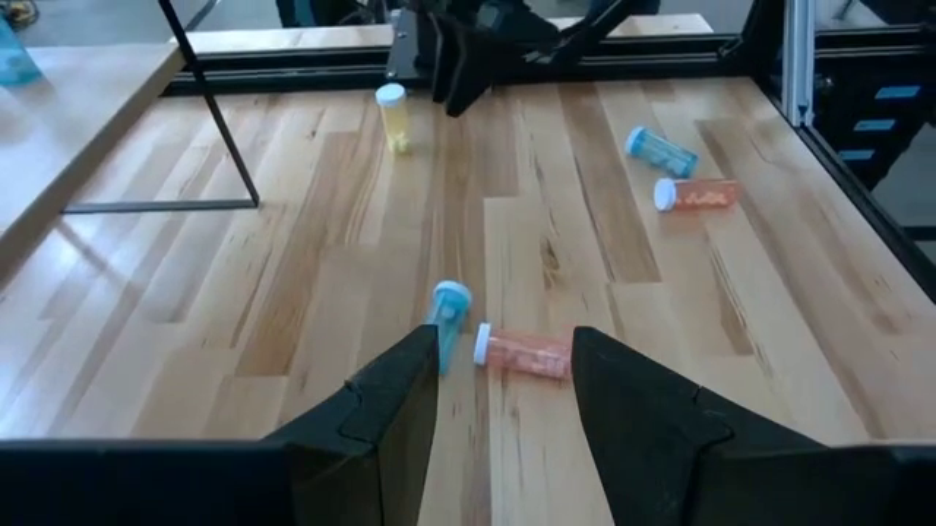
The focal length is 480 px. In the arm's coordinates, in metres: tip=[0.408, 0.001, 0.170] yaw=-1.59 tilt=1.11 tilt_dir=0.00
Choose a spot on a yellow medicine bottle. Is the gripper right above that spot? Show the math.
Yellow medicine bottle: at (391, 94)
Where the gripper would land: below the image
Offset right in the image ≈ -0.088 m
Offset up in the image ≈ 0.349 m
Image right, in the arm's axes = (cos(yaw), sin(yaw)) = (cos(-1.59), sin(-1.59)) = (-0.019, -1.000)
Image up, in the arm's axes = (-sin(yaw), cos(yaw)) = (1.000, -0.019)
Move = offset right × image right + offset up × image up = -0.088 × (-0.019, -1.000) + 0.349 × (1.000, -0.019) = (0.351, 0.081) m
Goal = tip + move = (0.408, 0.001) + (0.351, 0.081) = (0.759, 0.082) m
Distance to move = √(0.351² + 0.081²) = 0.360 m
Lined up (within 0.02 m)? 0.360 ≥ 0.02, so no
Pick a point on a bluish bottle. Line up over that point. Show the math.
Bluish bottle: at (648, 146)
Where the gripper would land: below the image
Offset right in the image ≈ 0.148 m
Offset up in the image ≈ 0.323 m
Image right, in the arm's axes = (cos(yaw), sin(yaw)) = (cos(-1.59), sin(-1.59)) = (-0.019, -1.000)
Image up, in the arm's axes = (-sin(yaw), cos(yaw)) = (1.000, -0.019)
Move = offset right × image right + offset up × image up = 0.148 × (-0.019, -1.000) + 0.323 × (1.000, -0.019) = (0.320, -0.154) m
Goal = tip + move = (0.408, 0.001) + (0.320, -0.154) = (0.728, -0.153) m
Distance to move = √(0.320² + (-0.154)²) = 0.355 m
Lined up before moving (within 0.02 m)? 0.355 ≥ 0.02, so no
